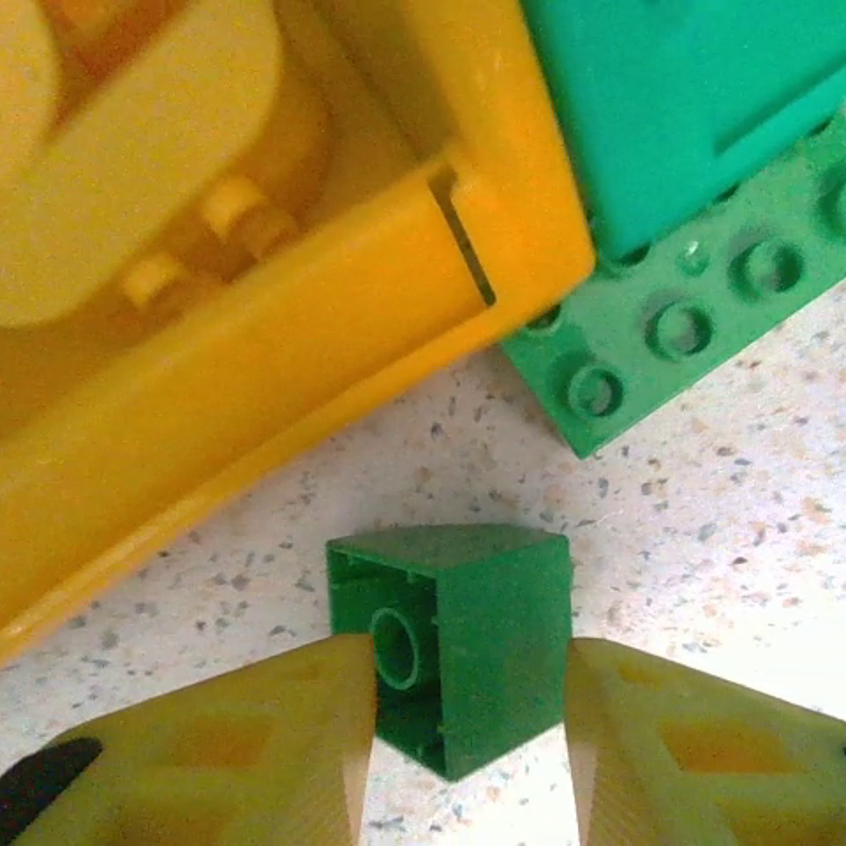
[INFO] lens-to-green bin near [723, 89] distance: 3.1 in
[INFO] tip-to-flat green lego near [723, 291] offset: 1.5 in to the right, 1.7 in up, 1.4 in forward
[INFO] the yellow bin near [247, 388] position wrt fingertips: 1.1 in to the left, 1.4 in up, 0.5 in forward
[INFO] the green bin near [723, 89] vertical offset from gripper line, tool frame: 2.8 in up
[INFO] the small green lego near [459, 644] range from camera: 3.9 in
